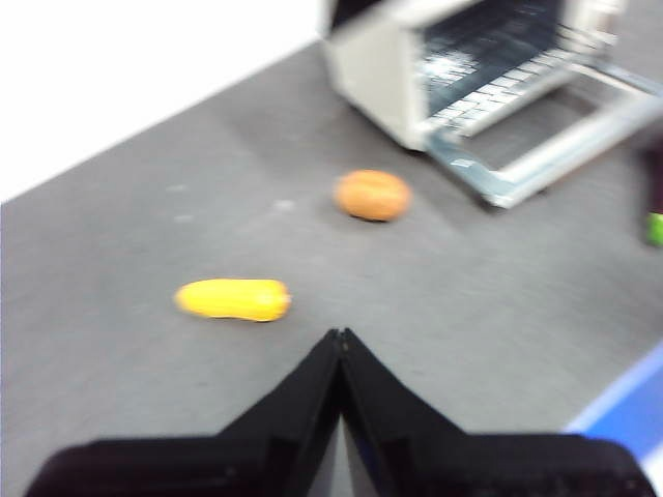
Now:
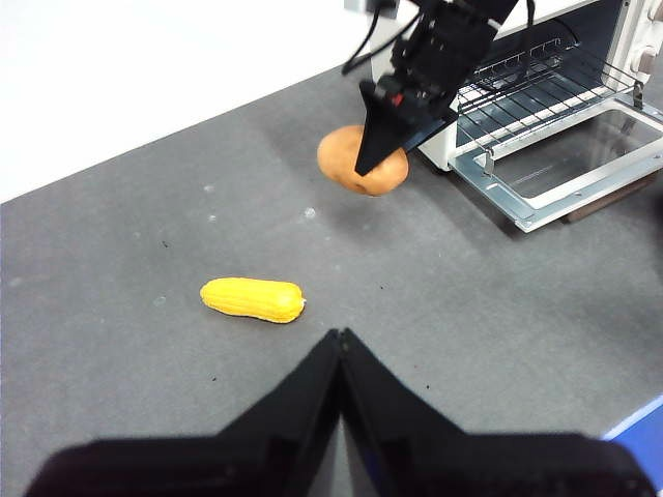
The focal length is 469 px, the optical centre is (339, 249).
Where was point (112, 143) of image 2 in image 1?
[74, 149]
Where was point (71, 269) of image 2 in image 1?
[44, 285]
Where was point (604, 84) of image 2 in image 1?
[567, 48]
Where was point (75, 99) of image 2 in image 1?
[29, 107]
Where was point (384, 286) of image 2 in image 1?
[366, 274]
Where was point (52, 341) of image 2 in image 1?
[30, 361]
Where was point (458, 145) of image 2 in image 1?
[429, 124]
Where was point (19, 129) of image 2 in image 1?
out of view
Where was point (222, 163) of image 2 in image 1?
[190, 160]
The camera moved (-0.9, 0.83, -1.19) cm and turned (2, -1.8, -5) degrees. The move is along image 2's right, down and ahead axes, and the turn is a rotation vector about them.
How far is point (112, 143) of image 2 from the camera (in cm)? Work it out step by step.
Match in image 1: (74, 149)
Lens distortion: small
Without the rotation = (74, 149) rotated by (-2, 1.8, 5) degrees = (104, 146)
Parallax in x = 104 - 112 = -8 px, too small to triangulate
Depth by eye ≈ 82.4 cm
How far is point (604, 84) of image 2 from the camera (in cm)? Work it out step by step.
Match in image 1: (567, 48)
Lens distortion: small
Without the rotation = (567, 48) rotated by (-2, 1.8, 5) degrees = (598, 85)
Parallax in x = 598 - 604 = -6 px, too small to triangulate
Depth by eye ≈ 69.0 cm
